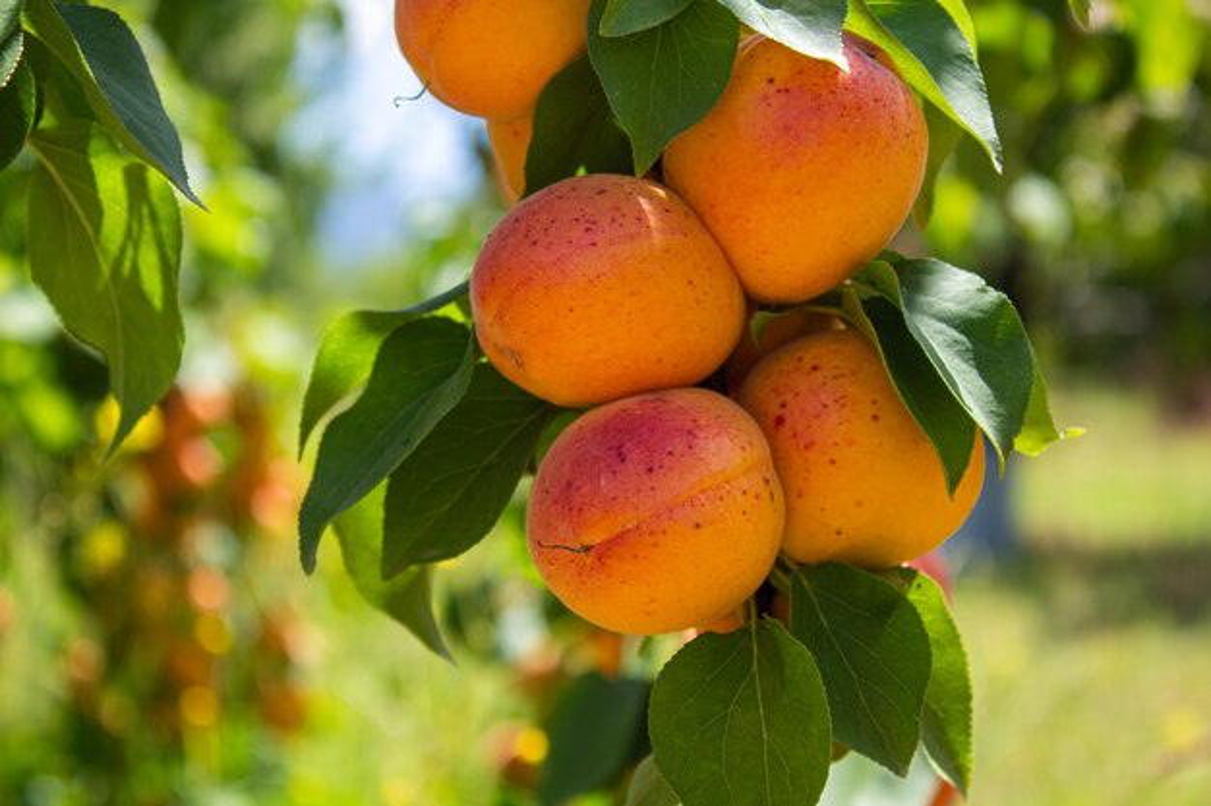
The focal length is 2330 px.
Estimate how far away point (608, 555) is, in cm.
41.6
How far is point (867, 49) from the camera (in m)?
0.45
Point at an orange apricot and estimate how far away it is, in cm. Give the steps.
Position in the image: (604, 292)
Edge pixels: (471, 287), (743, 298)
Size in pixels = √((743 − 471)² + (298 − 287)²) = 272 px
Actual size ≈ 5.0 cm
Depth = focal length × actual size / size in pixels = 2330 × 5.0 / 272 = 42.8 cm
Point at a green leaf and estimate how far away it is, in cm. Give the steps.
Position in the image: (107, 258)
Edge pixels: (68, 126), (149, 404)
Size in pixels = √((149 − 68)² + (404 − 126)²) = 290 px
Actual size ≈ 5.8 cm
Depth = focal length × actual size / size in pixels = 2330 × 5.8 / 290 = 46.6 cm
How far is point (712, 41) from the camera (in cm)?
42.3
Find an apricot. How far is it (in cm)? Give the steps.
Position in the image: (803, 167)
Edge pixels: (732, 263), (879, 60)
Size in pixels = √((879 − 732)² + (263 − 60)²) = 251 px
Actual size ≈ 4.7 cm
Depth = focal length × actual size / size in pixels = 2330 × 4.7 / 251 = 43.6 cm
